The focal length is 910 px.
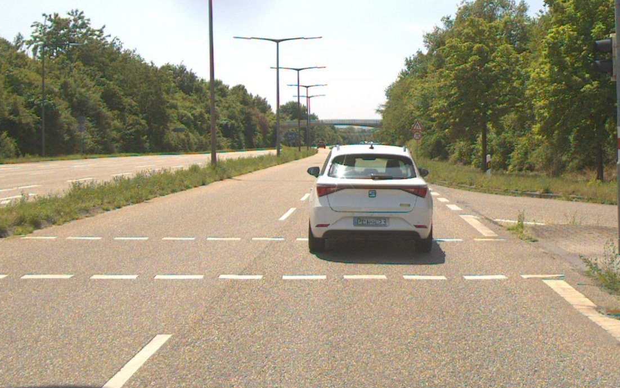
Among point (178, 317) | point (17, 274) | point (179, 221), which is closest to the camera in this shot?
point (178, 317)

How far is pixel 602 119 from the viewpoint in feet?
111

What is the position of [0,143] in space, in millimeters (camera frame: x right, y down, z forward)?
(-22812, -3610, 69221)

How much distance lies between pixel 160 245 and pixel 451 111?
30292 millimetres

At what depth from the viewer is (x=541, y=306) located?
8402mm

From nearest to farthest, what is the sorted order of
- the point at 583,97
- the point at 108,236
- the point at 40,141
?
the point at 108,236 → the point at 583,97 → the point at 40,141

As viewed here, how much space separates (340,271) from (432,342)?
12.4 ft

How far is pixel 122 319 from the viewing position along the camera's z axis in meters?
7.92

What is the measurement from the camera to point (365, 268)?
11.0 metres

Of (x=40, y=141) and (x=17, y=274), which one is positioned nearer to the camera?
(x=17, y=274)

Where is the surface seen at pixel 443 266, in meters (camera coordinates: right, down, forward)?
(1.66, 0.86, 11.24)

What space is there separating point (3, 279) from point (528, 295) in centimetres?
560

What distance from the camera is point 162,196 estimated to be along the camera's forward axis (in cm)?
2403

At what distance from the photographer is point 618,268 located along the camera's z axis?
986 centimetres

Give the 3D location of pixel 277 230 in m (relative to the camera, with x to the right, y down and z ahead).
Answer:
(-0.54, 0.58, 15.64)

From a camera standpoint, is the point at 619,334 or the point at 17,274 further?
the point at 17,274

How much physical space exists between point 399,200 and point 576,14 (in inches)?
968

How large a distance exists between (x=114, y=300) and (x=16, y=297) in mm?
956

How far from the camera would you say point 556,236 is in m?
14.4

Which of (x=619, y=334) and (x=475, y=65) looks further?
(x=475, y=65)

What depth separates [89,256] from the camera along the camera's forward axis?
12.2 m

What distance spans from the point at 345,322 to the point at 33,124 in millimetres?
66369

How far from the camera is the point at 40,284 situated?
32.1 ft
